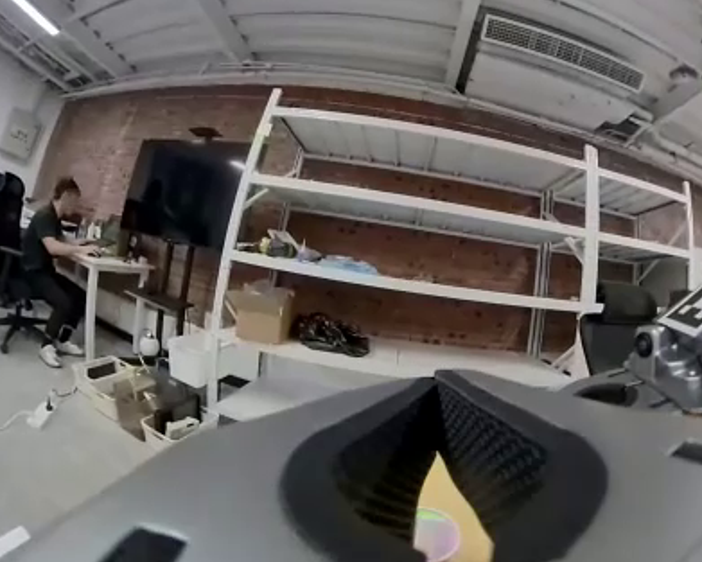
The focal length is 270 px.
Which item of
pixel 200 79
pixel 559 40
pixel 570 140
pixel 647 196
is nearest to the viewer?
pixel 559 40

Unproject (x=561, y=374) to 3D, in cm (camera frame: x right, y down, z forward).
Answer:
(106.8, 54.0, 113.5)

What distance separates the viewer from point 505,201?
1.691 meters

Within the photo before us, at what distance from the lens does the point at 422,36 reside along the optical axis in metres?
1.473

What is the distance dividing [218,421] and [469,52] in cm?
284.7

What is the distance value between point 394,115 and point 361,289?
136.2cm

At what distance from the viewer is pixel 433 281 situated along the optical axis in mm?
1795

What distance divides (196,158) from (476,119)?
206.5 cm

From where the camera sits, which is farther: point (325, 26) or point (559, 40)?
point (325, 26)

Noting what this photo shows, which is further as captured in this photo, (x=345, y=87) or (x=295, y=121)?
(x=345, y=87)

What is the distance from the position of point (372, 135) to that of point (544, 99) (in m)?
1.345

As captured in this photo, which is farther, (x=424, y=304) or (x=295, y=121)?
(x=424, y=304)

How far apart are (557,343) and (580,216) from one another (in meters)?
1.025

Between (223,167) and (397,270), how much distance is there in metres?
1.311

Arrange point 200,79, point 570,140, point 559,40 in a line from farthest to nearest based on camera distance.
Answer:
point 200,79
point 570,140
point 559,40

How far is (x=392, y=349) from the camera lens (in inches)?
60.74

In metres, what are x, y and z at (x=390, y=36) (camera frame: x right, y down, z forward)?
(0.193, -1.834, 1.561)

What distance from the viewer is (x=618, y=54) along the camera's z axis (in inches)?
34.39

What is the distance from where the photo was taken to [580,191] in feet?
4.473

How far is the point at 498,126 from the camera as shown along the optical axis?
5.606 ft

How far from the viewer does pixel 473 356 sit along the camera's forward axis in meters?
1.522

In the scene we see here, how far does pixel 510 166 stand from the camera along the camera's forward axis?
1.343m

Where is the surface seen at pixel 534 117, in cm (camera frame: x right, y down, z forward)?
(135.6, -125.9, 152.4)
